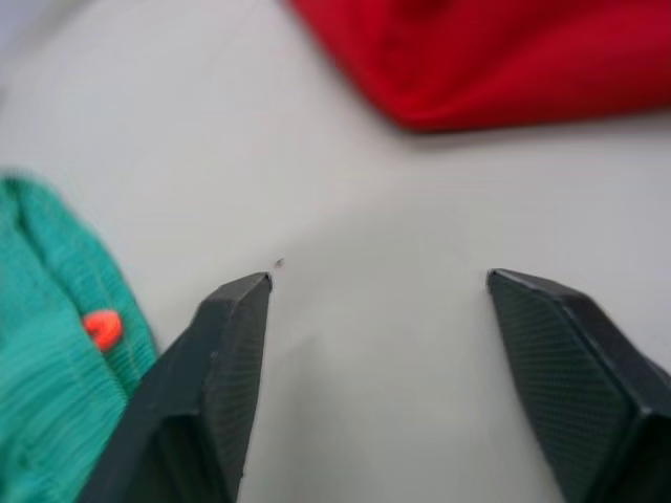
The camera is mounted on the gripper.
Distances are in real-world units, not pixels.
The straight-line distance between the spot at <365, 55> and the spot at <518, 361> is five inches.
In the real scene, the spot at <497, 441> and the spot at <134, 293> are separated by five inches, point to point.
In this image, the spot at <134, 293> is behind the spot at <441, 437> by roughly three inches.
